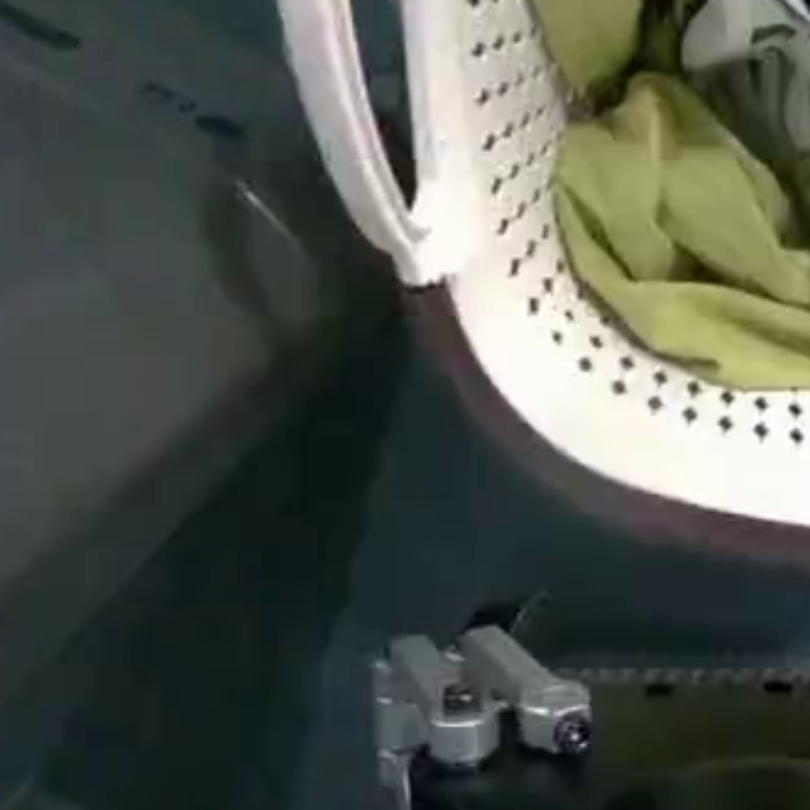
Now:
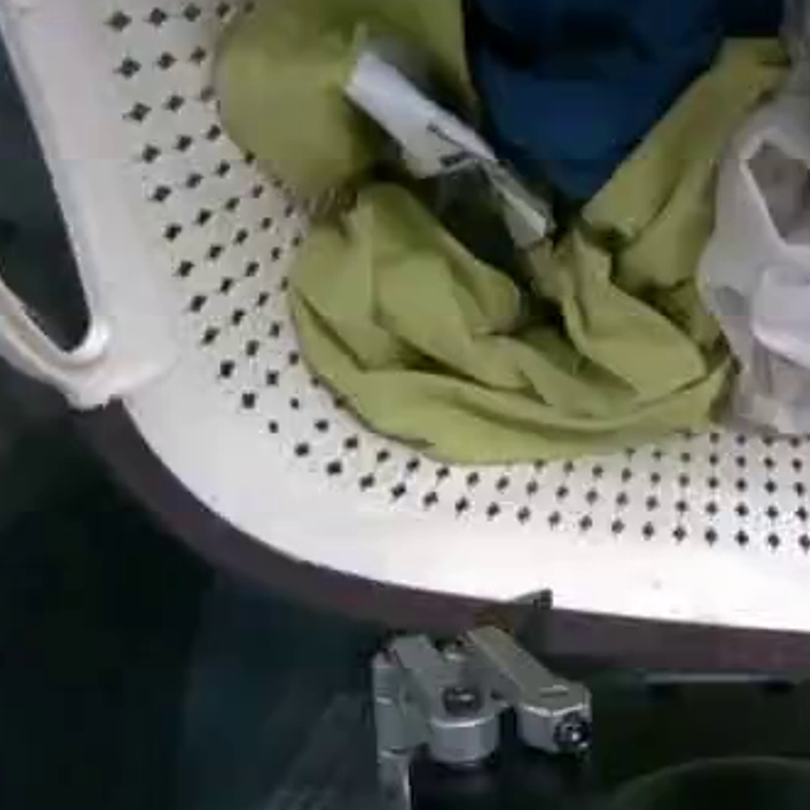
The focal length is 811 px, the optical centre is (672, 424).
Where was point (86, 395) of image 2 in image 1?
[421, 269]
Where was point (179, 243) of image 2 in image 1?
[487, 112]
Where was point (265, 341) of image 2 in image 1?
[540, 242]
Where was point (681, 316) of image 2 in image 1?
out of view
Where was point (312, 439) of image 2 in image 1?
[591, 355]
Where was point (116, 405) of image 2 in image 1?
[442, 283]
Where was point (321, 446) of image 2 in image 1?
[601, 363]
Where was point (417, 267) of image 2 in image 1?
[701, 163]
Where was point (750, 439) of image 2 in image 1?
out of view
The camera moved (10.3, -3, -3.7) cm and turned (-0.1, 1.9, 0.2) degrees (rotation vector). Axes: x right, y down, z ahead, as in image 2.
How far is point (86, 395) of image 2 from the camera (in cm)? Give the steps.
In image 1: (421, 269)
Lens distortion: small
Without the rotation = (421, 269) rotated by (0.1, -1.9, -0.2) degrees = (391, 267)
Disparity in x = 391 - 86 = 305 px
Pixels from centre = 391 - 672 = -281 px
Depth = (focal length * move right - pixels from centre * move ahead) / disparity = (811 * 10.3 - (-281) * (-3.7)) / 305 = (8353.3 - 1039.7) / 305 = 7313.6 / 305 = 24.0 cm
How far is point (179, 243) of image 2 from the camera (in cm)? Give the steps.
In image 1: (487, 112)
Lens distortion: small
Without the rotation = (487, 112) rotated by (0.1, -1.9, -0.2) degrees = (457, 109)
Disparity in x = 457 - 179 = 278 px
Pixels from centre = 457 - 672 = -215 px
Depth = (focal length * move right - pixels from centre * move ahead) / disparity = (811 * 10.3 - (-215) * (-3.7)) / 278 = (8353.3 - 795.5) / 278 = 7557.8 / 278 = 27.2 cm
